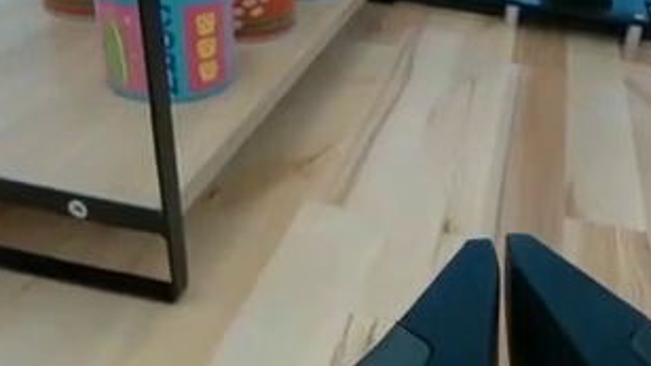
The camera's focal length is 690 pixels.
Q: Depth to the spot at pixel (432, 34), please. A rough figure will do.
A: ~54 centimetres
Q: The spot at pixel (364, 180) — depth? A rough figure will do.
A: ~36 centimetres
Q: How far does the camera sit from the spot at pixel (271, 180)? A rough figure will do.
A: ~36 centimetres
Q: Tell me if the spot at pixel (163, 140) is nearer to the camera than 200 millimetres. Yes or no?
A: No
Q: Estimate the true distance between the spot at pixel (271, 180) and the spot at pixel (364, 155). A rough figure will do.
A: ~6 centimetres
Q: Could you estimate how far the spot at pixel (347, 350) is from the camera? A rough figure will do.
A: ~27 centimetres
